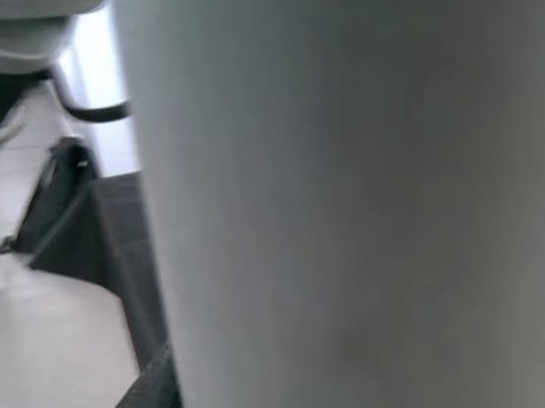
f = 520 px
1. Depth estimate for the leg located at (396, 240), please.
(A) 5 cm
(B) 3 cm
A
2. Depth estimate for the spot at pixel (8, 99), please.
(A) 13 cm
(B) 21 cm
B
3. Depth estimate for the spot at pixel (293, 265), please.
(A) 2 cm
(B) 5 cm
B
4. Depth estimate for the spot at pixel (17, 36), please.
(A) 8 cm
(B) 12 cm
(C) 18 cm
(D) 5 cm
C
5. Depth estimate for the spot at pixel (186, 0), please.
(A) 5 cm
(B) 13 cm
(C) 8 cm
A
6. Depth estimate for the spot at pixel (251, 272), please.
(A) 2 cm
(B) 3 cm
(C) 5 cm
C
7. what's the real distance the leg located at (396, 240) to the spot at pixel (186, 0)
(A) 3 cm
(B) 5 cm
A
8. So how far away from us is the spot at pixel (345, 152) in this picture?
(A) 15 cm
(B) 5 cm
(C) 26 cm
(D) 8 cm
B
